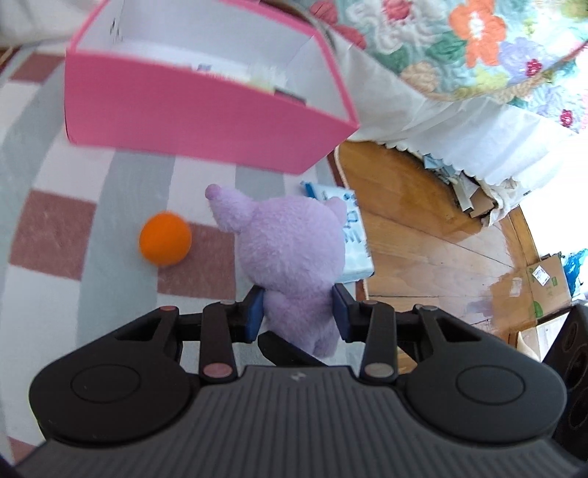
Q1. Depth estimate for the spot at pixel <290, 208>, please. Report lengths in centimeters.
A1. 14.5

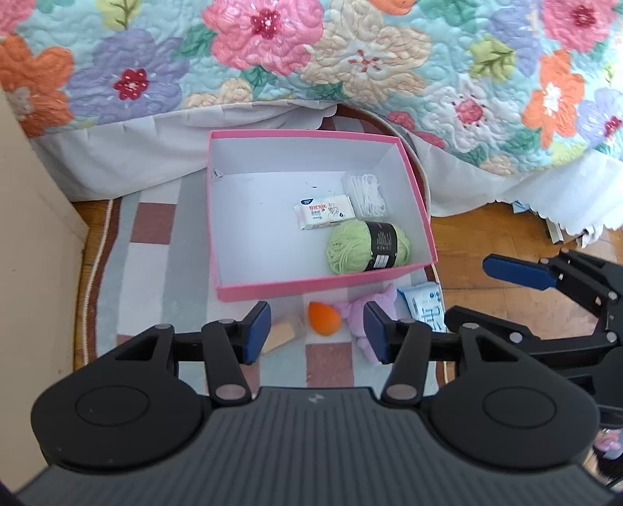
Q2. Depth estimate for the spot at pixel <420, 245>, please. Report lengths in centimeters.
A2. 40.3

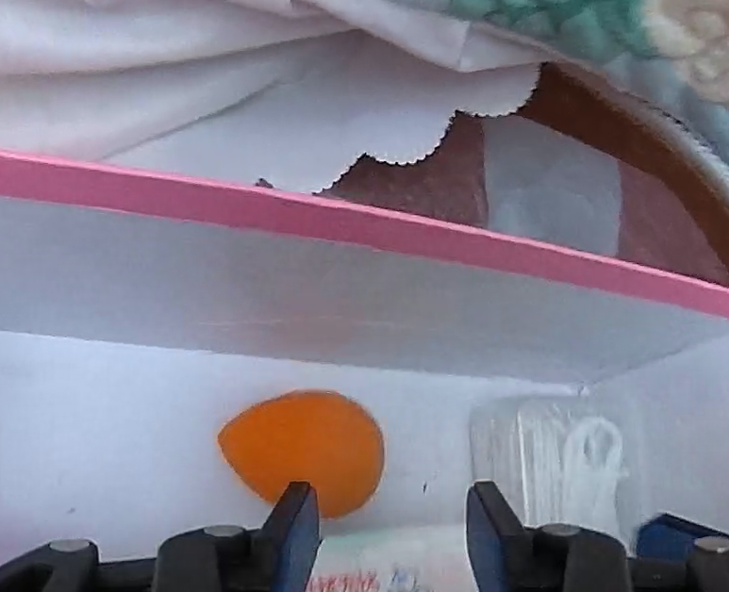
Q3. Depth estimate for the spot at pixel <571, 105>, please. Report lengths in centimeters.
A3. 22.3

